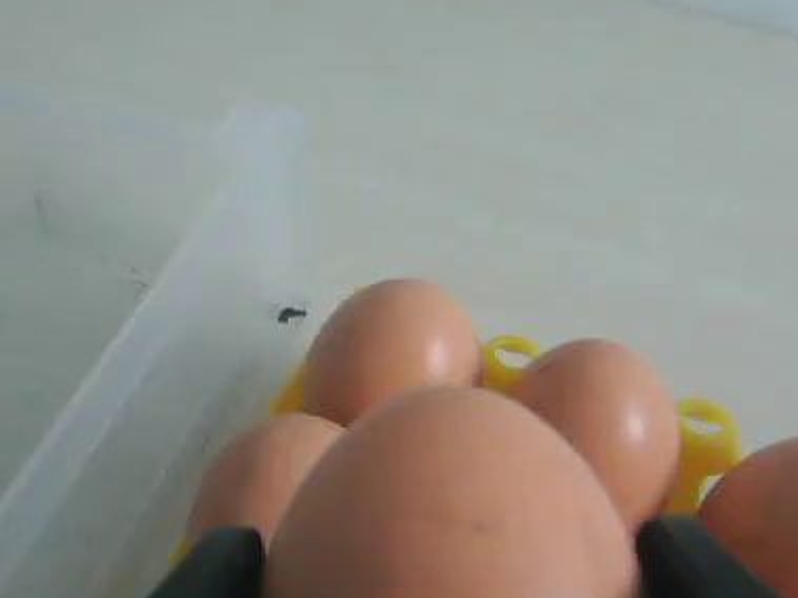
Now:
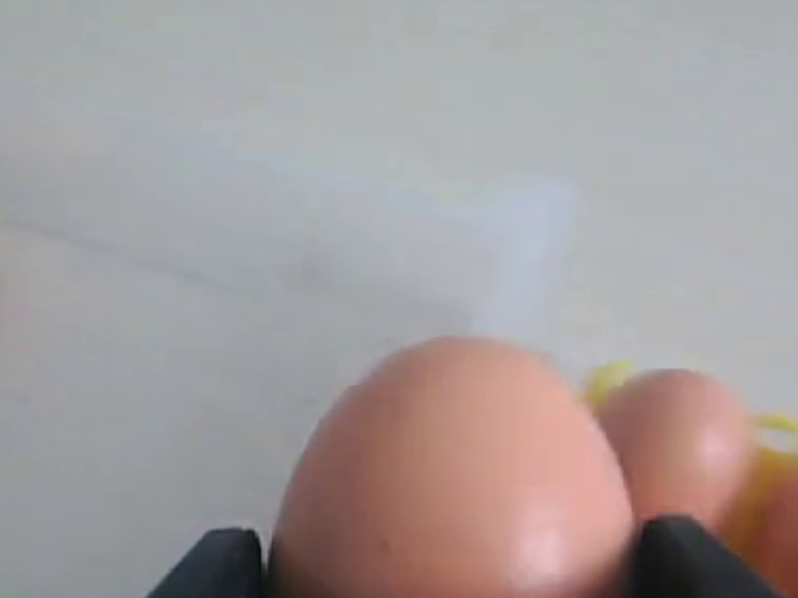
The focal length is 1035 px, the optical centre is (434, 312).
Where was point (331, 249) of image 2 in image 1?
[61, 189]
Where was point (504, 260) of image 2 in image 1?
[227, 182]
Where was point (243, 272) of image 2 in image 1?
out of view
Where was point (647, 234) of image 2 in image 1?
[409, 195]
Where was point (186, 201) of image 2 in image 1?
out of view
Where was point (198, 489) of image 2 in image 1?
out of view
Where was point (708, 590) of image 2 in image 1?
on the gripper
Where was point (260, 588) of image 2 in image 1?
on the gripper
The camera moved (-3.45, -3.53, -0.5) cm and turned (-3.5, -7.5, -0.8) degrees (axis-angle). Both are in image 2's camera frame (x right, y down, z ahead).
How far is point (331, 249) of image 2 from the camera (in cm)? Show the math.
Same point in image 1: (61, 189)
Lens distortion: small
Without the rotation = (61, 189) rotated by (3.5, 7.5, 0.8) degrees = (207, 126)
Shift in x = 207 − 331 = -124 px
Pixels from centre = 207 − 434 = -227 px
Depth = (focal length × move right − pixels from centre × move ahead) ÷ shift = (1035 × (-3.45) − (-227) × (-0.5)) ÷ (-124) = (-3570.75 − 113.5) ÷ (-124) = -3684.25 ÷ (-124) = 29.7 cm
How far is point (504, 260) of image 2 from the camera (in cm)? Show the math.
Same point in image 1: (227, 182)
Lens distortion: small
Without the rotation = (227, 182) rotated by (3.5, 7.5, 0.8) degrees = (366, 118)
Shift in y = 118 − 260 = -142 px
Pixels from centre = 118 − 312 = -194 px
Depth = (focal length × move down − pixels from centre × move ahead) ÷ shift = (1035 × (-3.53) − (-194) × (-0.5)) ÷ (-142) = (-3653.55 − 97) ÷ (-142) = -3750.55 ÷ (-142) = 26.4 cm
